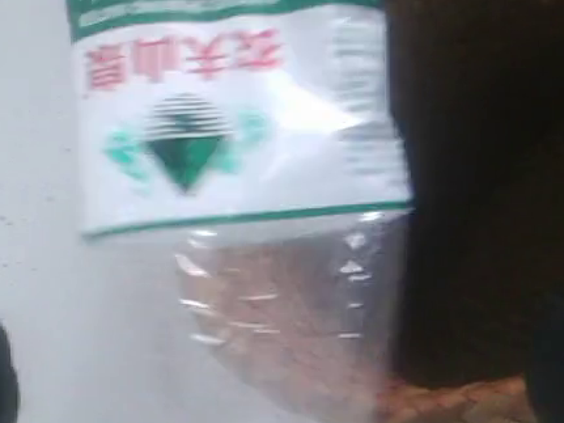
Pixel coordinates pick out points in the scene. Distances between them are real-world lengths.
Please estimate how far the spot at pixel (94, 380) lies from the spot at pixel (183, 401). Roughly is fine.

Close to 65 millimetres.

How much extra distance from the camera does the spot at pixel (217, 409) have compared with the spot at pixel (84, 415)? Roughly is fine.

66 millimetres.

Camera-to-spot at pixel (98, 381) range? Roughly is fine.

Somewhere near 305 millimetres.

